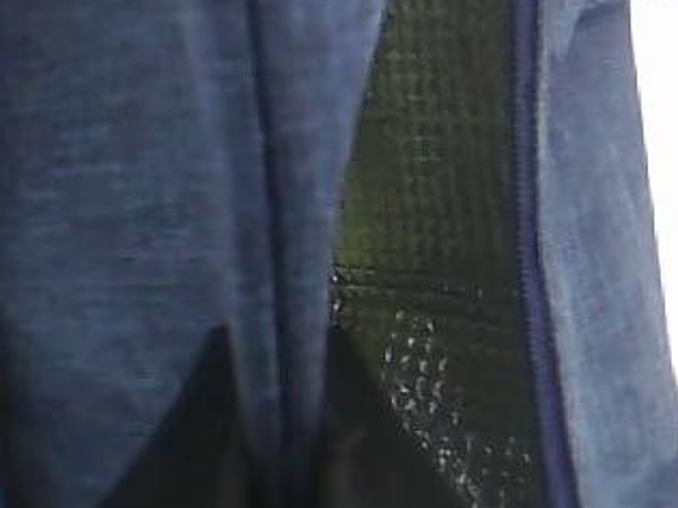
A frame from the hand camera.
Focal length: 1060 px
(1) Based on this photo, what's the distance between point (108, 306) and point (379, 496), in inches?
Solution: Straight line: 1.6 inches.
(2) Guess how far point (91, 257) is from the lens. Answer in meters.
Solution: Looks like 0.111 meters.
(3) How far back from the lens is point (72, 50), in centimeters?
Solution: Approximately 10.2 centimeters.
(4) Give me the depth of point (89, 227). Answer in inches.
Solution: Roughly 4.3 inches.
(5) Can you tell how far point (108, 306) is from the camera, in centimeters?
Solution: About 11.3 centimeters.
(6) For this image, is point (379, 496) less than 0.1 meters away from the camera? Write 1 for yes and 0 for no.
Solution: 1
